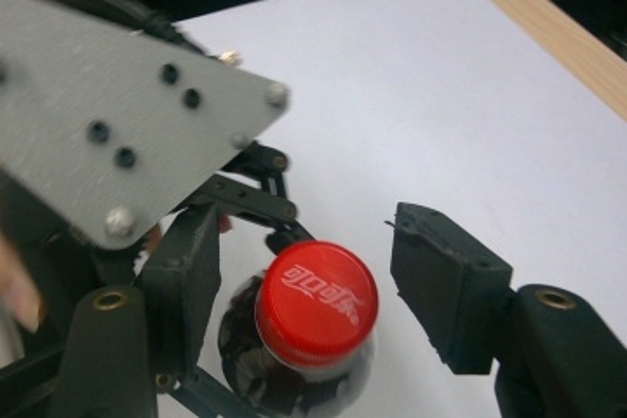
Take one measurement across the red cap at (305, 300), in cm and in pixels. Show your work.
Actual size ≈ 2.5 cm
Endpoints: (265, 280), (368, 332)
Size in pixels = sqrt((368 - 265)^2 + (332 - 280)^2) = 115 px
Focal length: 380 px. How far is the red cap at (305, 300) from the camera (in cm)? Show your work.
Depth = focal length * actual size / size in pixels = 380 * 2.5 / 115 = 8.3 cm
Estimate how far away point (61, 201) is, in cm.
6.3
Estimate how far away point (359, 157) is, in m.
0.344
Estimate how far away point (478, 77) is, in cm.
39.0
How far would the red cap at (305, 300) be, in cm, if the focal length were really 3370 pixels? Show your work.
Depth = focal length * actual size / size in pixels = 3370 * 2.5 / 115 = 73.3 cm
